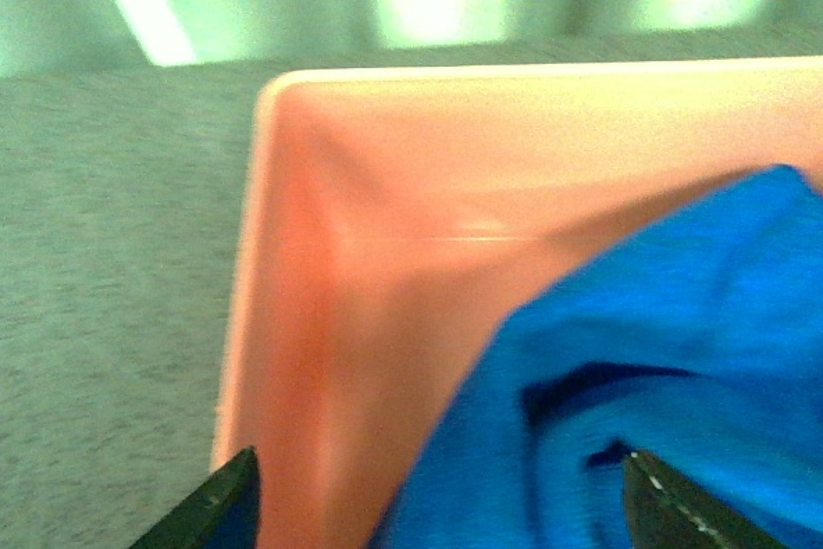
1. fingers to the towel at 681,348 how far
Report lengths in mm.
About 149 mm.
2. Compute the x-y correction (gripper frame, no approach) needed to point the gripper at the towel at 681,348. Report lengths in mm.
102 mm right / 36 mm down.
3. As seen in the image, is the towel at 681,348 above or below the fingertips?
Above.
